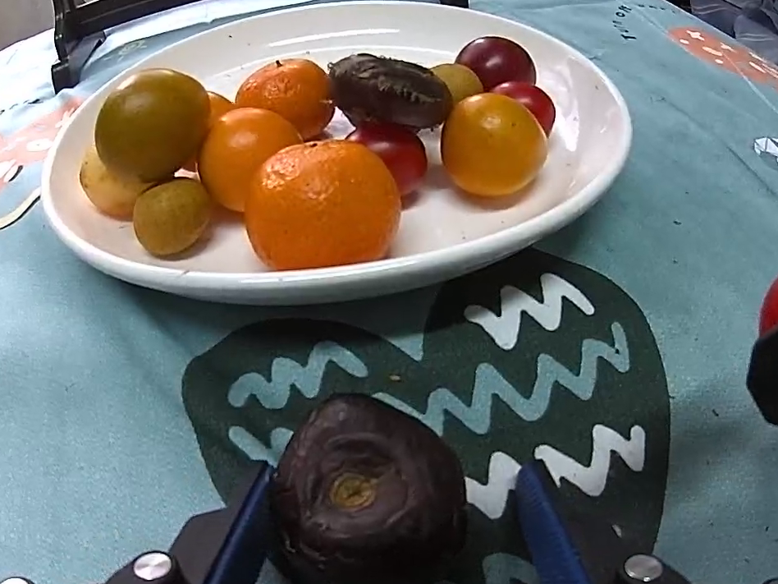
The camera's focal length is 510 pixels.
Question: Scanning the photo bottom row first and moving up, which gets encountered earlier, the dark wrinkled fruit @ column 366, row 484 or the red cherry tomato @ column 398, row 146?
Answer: the dark wrinkled fruit

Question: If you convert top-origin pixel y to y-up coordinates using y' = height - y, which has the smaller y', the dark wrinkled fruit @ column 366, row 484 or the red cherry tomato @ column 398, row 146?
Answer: the dark wrinkled fruit

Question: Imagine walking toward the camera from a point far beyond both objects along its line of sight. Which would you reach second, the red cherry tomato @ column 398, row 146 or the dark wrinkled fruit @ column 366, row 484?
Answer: the dark wrinkled fruit

